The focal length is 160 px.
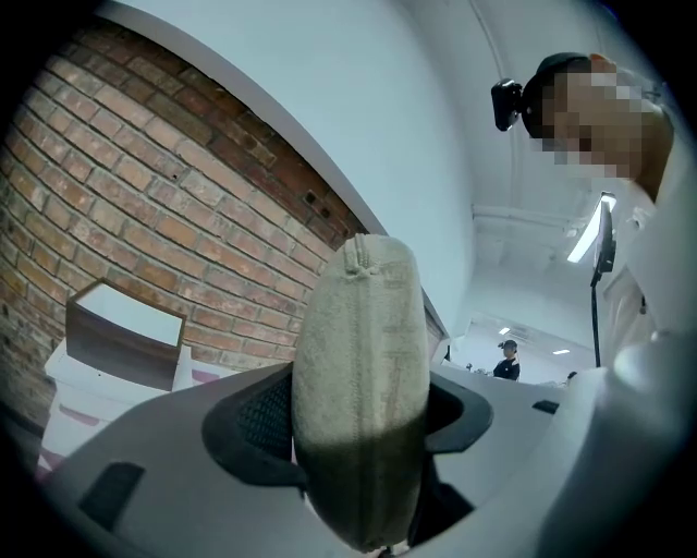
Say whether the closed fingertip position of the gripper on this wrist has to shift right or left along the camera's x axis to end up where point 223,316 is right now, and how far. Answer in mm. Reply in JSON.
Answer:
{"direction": "left", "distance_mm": 362}

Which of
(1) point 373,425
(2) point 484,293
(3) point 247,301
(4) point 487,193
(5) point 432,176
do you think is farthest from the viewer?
(2) point 484,293

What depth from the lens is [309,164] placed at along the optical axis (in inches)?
17.89

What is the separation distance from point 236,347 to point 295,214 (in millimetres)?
459

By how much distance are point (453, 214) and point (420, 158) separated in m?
0.66

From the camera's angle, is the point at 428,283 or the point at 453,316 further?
the point at 453,316

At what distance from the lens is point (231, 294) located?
409 millimetres

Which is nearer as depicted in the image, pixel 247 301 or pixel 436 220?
pixel 247 301

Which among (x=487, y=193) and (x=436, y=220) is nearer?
(x=436, y=220)

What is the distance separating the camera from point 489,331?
3150 millimetres

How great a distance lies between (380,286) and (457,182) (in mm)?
1493

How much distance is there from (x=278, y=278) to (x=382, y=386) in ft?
1.62

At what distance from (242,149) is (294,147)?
141 millimetres

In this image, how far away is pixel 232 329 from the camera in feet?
1.40

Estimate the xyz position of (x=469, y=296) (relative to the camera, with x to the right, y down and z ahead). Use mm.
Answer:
(2180, 251, 2537)

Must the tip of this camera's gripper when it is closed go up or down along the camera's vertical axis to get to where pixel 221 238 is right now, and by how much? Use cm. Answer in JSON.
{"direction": "up", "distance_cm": 16.9}

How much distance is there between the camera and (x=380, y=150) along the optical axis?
0.45 m

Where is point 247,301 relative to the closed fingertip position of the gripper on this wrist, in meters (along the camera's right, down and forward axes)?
(-0.303, 0.001, 0.335)

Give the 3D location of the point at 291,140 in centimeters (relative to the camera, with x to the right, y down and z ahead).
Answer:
(-14.7, -37.7, 34.1)

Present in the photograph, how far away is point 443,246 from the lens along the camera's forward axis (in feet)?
3.48

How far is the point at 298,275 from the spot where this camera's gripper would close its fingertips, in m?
0.47

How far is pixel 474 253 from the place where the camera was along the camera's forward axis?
2.22m

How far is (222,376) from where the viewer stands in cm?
38.9

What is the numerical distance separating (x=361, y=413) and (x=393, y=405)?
1.6 centimetres

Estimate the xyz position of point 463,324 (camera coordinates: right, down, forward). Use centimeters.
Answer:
(202.0, 72.1, 248.5)

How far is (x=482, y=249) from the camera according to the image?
7.404 ft

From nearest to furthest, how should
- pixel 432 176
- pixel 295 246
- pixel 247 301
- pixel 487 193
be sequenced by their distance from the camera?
pixel 247 301 < pixel 295 246 < pixel 432 176 < pixel 487 193
